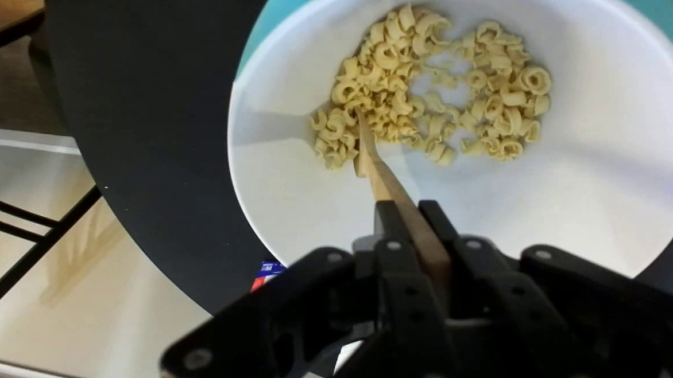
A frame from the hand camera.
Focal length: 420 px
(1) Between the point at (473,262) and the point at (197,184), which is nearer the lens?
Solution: the point at (473,262)
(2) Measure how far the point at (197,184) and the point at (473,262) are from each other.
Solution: 48.8 centimeters
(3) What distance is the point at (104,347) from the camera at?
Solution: 108.6 centimeters
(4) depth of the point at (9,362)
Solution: 105.5 centimeters
